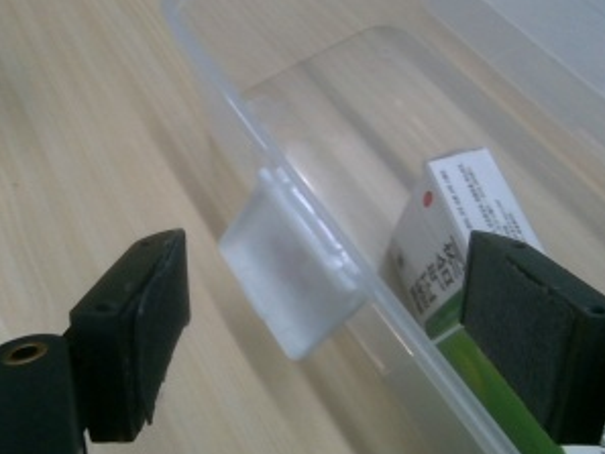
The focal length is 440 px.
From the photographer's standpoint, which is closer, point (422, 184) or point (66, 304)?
point (422, 184)

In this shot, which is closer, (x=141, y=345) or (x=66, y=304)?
(x=141, y=345)

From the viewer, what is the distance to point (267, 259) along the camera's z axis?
0.203 m

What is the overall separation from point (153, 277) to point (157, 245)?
0.013 meters

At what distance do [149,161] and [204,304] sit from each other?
107 millimetres

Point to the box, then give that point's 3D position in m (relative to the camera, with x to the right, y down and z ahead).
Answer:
(453,237), at (0.059, 0.004, 0.177)

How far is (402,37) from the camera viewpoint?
34.1 centimetres

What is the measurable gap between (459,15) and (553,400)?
13.66 inches

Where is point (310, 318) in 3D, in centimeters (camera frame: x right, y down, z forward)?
(0.3, 3.9, 18.9)

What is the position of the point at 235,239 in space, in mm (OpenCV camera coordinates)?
(-32, 6, 211)

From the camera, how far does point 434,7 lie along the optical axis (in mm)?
354

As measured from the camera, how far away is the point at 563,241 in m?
0.275

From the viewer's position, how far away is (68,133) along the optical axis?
0.304 metres

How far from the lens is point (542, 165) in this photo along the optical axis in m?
0.296

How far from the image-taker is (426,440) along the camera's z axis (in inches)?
9.00

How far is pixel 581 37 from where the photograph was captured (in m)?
0.342

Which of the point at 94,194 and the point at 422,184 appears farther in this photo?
the point at 94,194

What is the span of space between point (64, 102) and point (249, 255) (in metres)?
0.210
